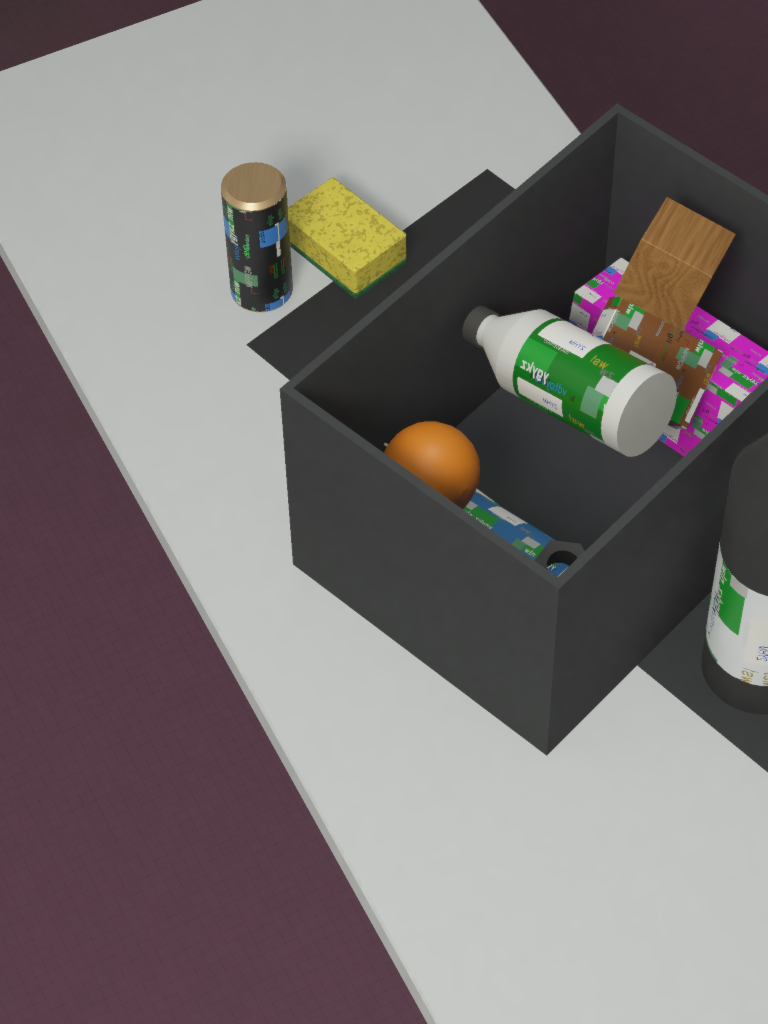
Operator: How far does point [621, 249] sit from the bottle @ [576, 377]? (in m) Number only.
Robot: 0.26
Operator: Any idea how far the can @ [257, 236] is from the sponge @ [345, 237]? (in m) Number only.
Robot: 0.11
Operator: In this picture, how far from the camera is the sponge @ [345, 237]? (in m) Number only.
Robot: 2.15
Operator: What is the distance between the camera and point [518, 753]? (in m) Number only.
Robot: 1.90
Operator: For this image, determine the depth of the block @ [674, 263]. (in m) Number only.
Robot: 1.90
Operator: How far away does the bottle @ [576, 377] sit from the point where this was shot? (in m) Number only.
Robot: 1.86
